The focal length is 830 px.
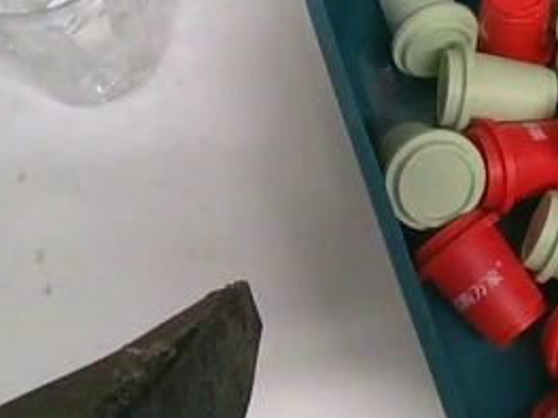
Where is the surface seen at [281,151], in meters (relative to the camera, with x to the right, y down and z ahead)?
(0.002, -0.023, 0.337)

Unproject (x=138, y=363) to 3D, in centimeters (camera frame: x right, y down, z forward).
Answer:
(-1.8, 2.0, 11.2)

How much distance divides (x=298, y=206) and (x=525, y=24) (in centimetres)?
11.2

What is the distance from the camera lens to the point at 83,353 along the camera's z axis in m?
0.315

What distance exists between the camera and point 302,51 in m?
0.353

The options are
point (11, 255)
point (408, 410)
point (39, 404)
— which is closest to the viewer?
point (39, 404)

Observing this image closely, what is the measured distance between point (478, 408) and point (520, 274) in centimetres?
5.0

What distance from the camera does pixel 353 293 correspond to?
0.312 metres

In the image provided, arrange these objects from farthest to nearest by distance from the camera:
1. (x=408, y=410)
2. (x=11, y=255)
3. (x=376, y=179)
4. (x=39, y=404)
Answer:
(x=11, y=255), (x=408, y=410), (x=376, y=179), (x=39, y=404)

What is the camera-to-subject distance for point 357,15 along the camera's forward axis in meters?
0.342

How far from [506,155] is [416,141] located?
1.35 inches

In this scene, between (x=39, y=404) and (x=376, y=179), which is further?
(x=376, y=179)

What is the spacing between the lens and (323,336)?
0.308 metres

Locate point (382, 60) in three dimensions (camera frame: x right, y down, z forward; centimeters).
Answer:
(4.4, -6.2, 34.3)

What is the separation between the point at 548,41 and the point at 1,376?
0.781 feet

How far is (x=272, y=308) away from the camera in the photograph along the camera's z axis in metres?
0.313

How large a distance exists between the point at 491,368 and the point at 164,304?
0.122m

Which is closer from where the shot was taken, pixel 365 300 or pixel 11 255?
pixel 365 300

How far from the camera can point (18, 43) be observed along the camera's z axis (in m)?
0.295

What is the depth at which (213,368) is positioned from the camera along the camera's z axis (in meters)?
0.131

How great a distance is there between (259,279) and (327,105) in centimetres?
7.8

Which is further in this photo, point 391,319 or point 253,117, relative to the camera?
point 253,117

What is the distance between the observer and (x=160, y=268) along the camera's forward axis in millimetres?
324
